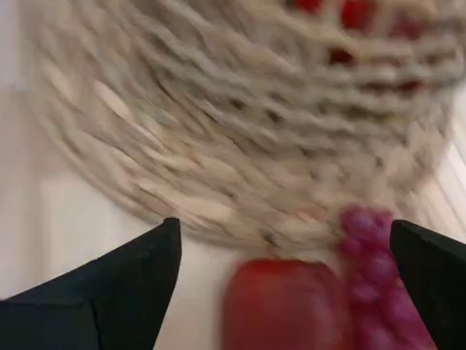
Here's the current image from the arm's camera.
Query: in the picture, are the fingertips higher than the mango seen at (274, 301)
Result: yes
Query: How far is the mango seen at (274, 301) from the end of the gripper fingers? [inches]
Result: roughly 2.1 in
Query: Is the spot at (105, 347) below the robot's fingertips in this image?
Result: yes
